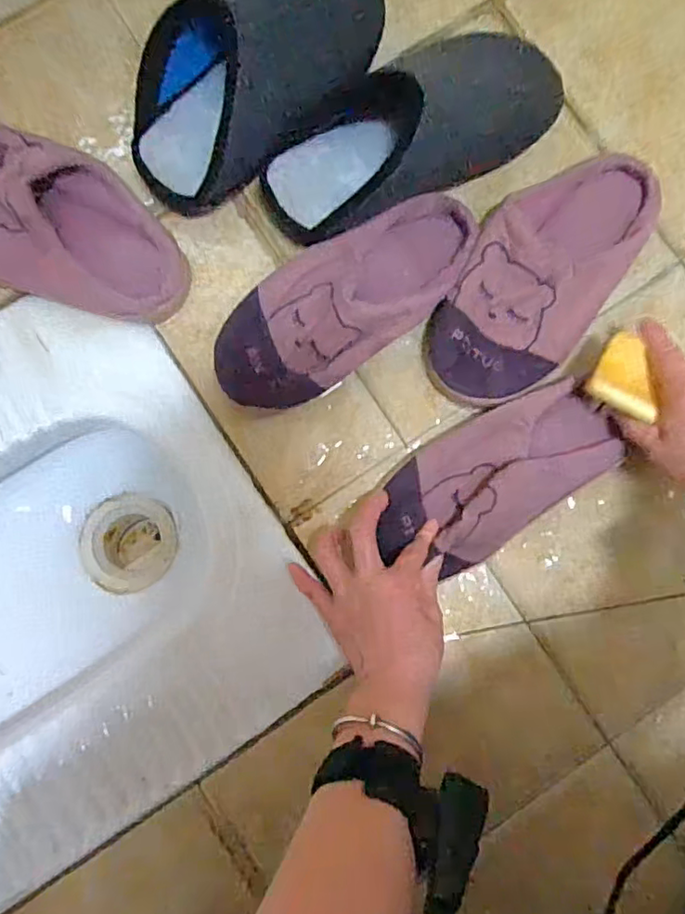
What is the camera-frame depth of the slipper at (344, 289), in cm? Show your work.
Opposite edges: (223, 392), (468, 209)
True size across the view ~ 25.5 cm
Size in the image = sqrt((468 - 223)**2 + (392 - 209)**2) = 306 px
Focal length ~ 590 px
Depth = focal length * true size / size in the image = 590 * 25.5 / 306 = 49.2 cm
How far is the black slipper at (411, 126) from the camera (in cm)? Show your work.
Opposite edges: (266, 204), (551, 62)
True size across the view ~ 26.7 cm
Size in the image = sqrt((551 - 266)**2 + (204 - 62)**2) = 318 px
Depth = focal length * true size / size in the image = 590 * 26.7 / 318 = 49.5 cm
